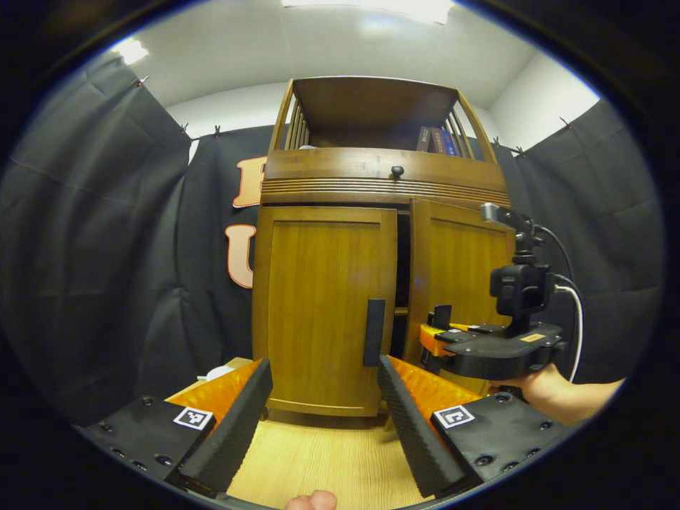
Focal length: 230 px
Q: Estimate the camera's range to the shoe cabinet at pixel (382, 191). Answer in cm. Roughly is fine. Tell me briefly.
A: About 44 cm from the camera.
Q: In three-dimensional space, how far apart are the surface at (272, 248) and the shoe cabinet at pixel (382, 191), in cm? Roughly is fine. Answer in a sentence.
A: It's about 25 cm.
Q: How far from the surface at (370, 392) is the surface at (260, 100), in cm? Roughly is fine. Tell me briefly.
A: Looks like 175 cm.
Q: distance the surface at (380, 348) and the surface at (248, 324)
Answer in cm. Roughly is fine. Answer in a sentence.
A: They're about 83 cm apart.
Q: Which object lies further away from the lens, the surface at (181, 171) or the surface at (237, 366)? Answer in a sentence.
A: The surface at (181, 171) is farther.
